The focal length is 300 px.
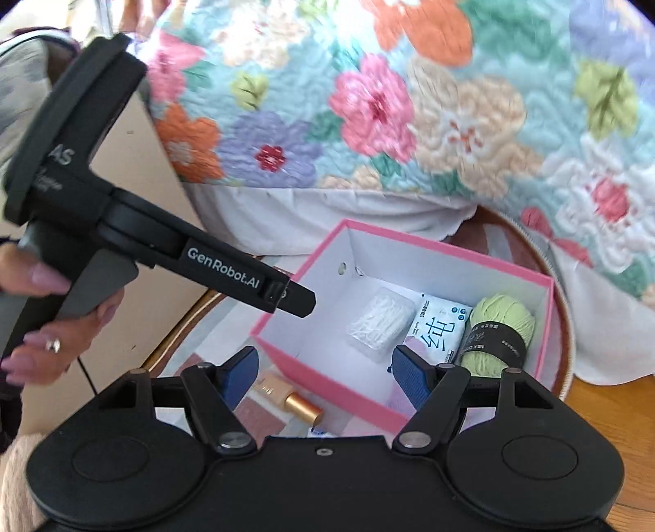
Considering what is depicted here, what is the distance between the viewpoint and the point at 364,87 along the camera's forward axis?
0.341 m

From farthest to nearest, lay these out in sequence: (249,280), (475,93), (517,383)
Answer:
1. (475,93)
2. (249,280)
3. (517,383)

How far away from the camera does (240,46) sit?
1.110 ft

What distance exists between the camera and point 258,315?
47.8 centimetres

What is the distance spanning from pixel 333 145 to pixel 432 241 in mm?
208

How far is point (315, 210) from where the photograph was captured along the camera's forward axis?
0.487 m

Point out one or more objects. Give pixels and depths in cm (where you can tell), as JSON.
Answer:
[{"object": "black band", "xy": [497, 332]}, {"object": "gold-capped tube", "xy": [295, 402], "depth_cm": 34.4}, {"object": "pink-rimmed white box", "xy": [295, 364], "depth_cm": 30.1}, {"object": "blue-and-white wipes pack", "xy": [438, 327], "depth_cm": 36.9}]

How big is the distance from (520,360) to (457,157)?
0.767 feet

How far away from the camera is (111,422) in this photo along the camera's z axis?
54mm

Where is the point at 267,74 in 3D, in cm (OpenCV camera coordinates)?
(-7.9, -29.7, 35.7)

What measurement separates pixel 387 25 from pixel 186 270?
308mm

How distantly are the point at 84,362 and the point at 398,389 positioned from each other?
0.463 meters

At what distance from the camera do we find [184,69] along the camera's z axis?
0.344m

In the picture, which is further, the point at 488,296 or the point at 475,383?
the point at 488,296

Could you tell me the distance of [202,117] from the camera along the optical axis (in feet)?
1.288

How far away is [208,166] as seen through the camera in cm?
46.4

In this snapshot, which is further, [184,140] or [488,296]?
[184,140]

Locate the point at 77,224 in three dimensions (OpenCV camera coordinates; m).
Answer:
(-0.094, -0.022, 0.087)
